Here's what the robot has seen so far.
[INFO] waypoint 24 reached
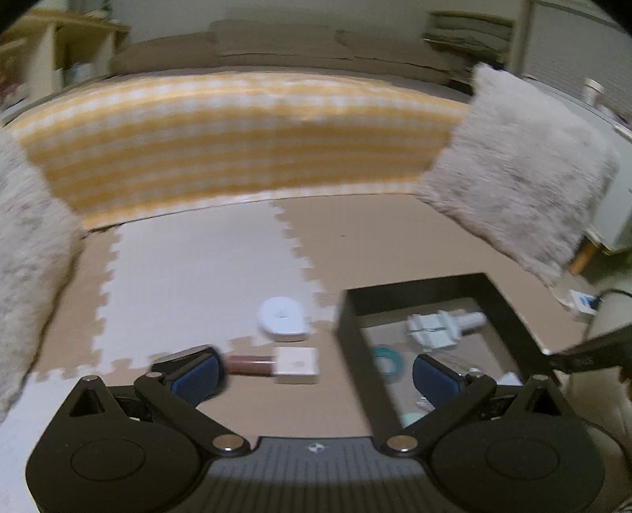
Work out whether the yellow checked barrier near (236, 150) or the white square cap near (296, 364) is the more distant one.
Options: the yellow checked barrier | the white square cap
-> the yellow checked barrier
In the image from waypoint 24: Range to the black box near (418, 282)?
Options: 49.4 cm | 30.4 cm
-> 30.4 cm
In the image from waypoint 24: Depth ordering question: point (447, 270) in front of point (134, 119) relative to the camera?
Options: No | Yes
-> No
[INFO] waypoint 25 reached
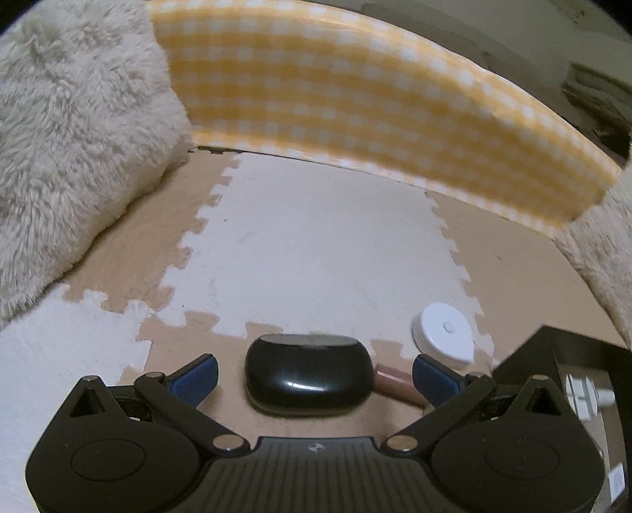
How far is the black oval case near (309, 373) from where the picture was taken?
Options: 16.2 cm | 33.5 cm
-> 16.2 cm
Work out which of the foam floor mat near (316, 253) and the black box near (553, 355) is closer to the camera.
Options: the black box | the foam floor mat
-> the black box
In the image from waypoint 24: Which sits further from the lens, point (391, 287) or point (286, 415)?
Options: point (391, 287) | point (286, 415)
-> point (391, 287)
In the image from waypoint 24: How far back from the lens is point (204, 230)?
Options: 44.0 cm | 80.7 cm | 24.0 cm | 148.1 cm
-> 44.0 cm
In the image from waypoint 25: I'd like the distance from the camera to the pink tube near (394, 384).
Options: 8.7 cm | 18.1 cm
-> 18.1 cm
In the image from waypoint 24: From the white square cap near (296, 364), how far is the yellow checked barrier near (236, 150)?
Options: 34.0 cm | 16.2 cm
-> 34.0 cm
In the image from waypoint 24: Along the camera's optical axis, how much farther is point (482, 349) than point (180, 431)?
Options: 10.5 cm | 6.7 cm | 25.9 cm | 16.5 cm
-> 25.9 cm
